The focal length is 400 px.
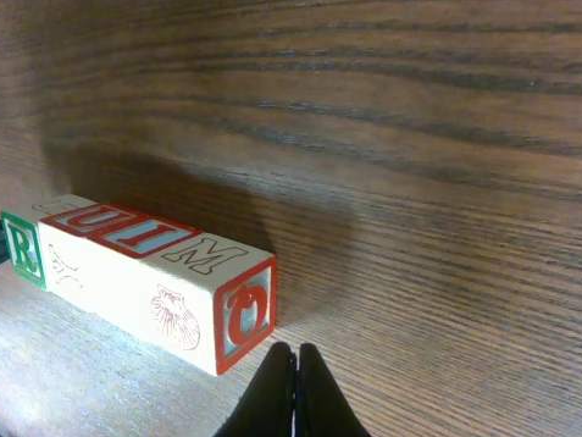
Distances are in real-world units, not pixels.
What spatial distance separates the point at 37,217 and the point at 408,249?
0.143 m

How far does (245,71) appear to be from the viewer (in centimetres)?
11.7

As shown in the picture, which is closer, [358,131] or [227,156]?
[358,131]

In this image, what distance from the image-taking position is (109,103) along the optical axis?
156mm

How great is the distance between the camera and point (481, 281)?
0.313ft

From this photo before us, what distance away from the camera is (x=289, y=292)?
0.130m

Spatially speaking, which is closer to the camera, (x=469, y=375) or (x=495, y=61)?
(x=495, y=61)

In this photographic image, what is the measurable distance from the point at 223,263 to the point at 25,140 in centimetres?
15.4

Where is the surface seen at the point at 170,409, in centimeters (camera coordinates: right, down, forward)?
(-5.9, 9.4, 19.4)

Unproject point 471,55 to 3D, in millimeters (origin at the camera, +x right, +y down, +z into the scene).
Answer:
(39, -35, 84)

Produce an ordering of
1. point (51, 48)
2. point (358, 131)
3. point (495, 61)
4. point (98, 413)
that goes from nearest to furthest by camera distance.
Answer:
point (495, 61) → point (358, 131) → point (51, 48) → point (98, 413)

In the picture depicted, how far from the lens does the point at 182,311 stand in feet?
0.375

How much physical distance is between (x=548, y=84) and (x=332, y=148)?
51 mm

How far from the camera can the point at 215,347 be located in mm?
111

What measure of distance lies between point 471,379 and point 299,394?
2.26 inches

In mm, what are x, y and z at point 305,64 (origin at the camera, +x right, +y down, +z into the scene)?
(4, -41, 106)

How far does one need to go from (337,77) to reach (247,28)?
0.106ft

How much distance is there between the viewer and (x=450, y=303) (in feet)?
0.332

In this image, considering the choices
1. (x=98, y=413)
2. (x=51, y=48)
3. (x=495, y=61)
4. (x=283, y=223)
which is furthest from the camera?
(x=98, y=413)

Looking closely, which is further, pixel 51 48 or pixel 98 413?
pixel 98 413

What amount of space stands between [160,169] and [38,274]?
7.0 centimetres

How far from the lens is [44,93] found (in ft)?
0.594

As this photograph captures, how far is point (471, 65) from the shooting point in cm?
8.5
